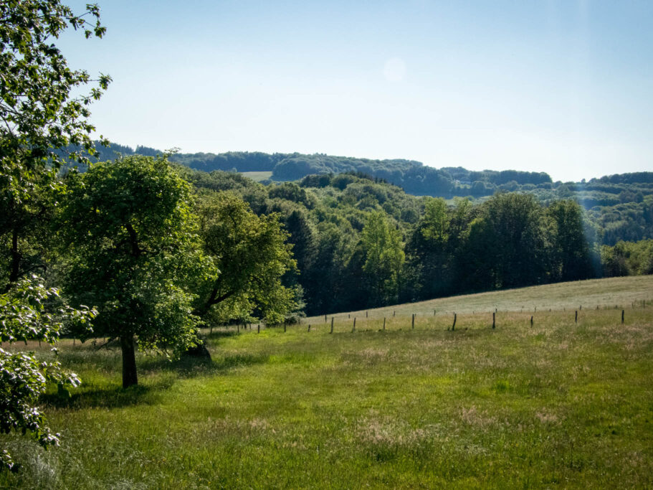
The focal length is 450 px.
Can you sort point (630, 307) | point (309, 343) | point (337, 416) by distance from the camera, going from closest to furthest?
point (337, 416) → point (309, 343) → point (630, 307)

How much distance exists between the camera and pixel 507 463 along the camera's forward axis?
39.5 feet

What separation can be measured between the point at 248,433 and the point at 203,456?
2326 mm

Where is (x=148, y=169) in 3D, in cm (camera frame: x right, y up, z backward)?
(-838, 355, -2137)

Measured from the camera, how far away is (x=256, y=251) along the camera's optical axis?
34482 millimetres

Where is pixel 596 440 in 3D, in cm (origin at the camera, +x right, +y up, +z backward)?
(815, -588, -1348)

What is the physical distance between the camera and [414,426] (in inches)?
586

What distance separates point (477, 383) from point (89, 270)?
61.2ft

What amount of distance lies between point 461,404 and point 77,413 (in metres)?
13.7

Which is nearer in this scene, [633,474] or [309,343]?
[633,474]

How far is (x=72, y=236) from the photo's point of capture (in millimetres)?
20848

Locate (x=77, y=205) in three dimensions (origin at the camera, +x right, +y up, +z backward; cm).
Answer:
(-1124, 177, -2047)

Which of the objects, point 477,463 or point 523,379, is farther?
point 523,379

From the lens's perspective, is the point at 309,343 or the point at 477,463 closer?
the point at 477,463

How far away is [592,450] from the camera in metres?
12.7

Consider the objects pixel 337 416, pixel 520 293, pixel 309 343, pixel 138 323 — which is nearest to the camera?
pixel 337 416

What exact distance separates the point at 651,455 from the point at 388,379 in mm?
11941

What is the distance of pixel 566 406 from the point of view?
1674 cm

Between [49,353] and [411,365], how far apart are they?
67.7 feet

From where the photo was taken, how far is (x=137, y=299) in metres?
19.3

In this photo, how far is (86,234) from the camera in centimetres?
2101

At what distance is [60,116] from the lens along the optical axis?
35.0 ft

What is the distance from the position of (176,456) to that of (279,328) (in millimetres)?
41927
